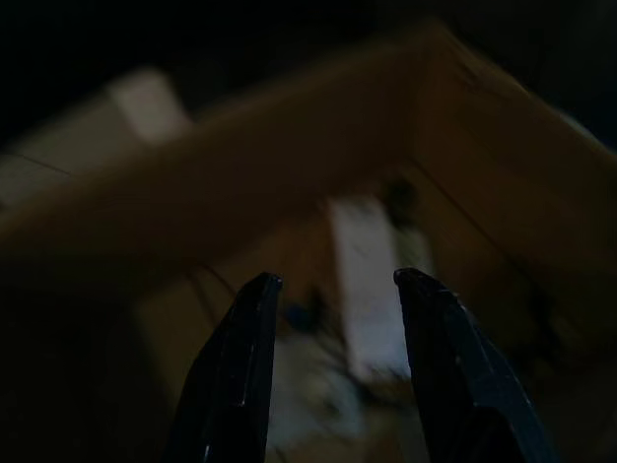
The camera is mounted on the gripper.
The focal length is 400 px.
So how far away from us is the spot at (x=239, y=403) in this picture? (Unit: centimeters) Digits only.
6.7
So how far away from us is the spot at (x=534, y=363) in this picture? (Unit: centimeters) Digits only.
35.8
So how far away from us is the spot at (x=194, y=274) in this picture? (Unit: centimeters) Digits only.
42.2
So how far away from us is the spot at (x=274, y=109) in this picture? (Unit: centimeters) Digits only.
31.8
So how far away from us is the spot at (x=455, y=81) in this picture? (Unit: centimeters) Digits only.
35.1
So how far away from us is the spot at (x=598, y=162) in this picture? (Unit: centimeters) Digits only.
27.6
